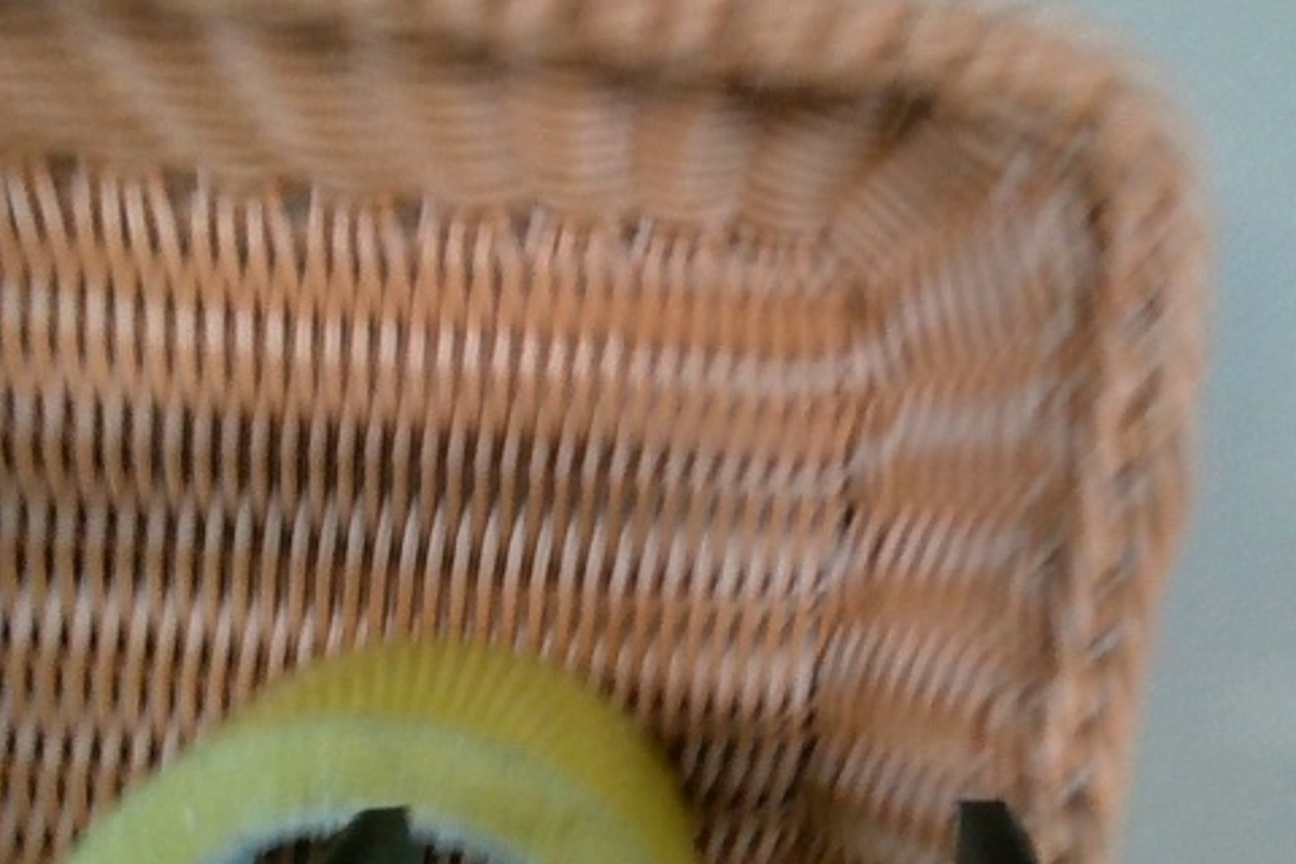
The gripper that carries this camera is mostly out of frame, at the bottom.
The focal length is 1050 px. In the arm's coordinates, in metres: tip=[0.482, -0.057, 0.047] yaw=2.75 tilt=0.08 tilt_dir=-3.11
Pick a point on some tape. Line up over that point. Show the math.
Tape: pixel (517, 773)
Spot straight below the gripper: (681, 735)
Offset right in the image ≈ -0.026 m
Offset up in the image ≈ 0.011 m (measured in the arm's xy plane; from this camera angle, the point appears below the landing spot)
Image right, in the arm's axes = (cos(yaw), sin(yaw)) = (cos(2.75), sin(2.75)) = (-0.924, 0.382)
Image up, in the arm's axes = (-sin(yaw), cos(yaw)) = (-0.382, -0.924)
Move = offset right × image right + offset up × image up = -0.026 × (-0.924, 0.382) + 0.011 × (-0.382, -0.924) = (0.020, -0.020) m
Target = tip + move = (0.482, -0.057) + (0.020, -0.020) = (0.502, -0.077) m
Length of the move = √(0.020² + (-0.020)²) = 0.028 m
Already lined up (within 0.02 m)? 0.028 ≥ 0.02, so no
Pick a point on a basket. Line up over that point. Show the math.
Basket: pixel (703, 330)
Spot straight below the gripper: (681, 735)
Offset right in the image ≈ 0.005 m
Offset up in the image ≈ 0.081 m
Image right, in the arm's axes = (cos(yaw), sin(yaw)) = (cos(2.75), sin(2.75)) = (-0.924, 0.382)
Image up, in the arm's axes = (-sin(yaw), cos(yaw)) = (-0.382, -0.924)
Move = offset right × image right + offset up × image up = 0.005 × (-0.924, 0.382) + 0.081 × (-0.382, -0.924) = (-0.036, -0.073) m
Target = tip + move = (0.482, -0.057) + (-0.036, -0.073) = (0.446, -0.130) m
Length of the move = √((-0.036)² + (-0.073)²) = 0.081 m
Already lined up (within 0.02 m)? 0.081 ≥ 0.02, so no
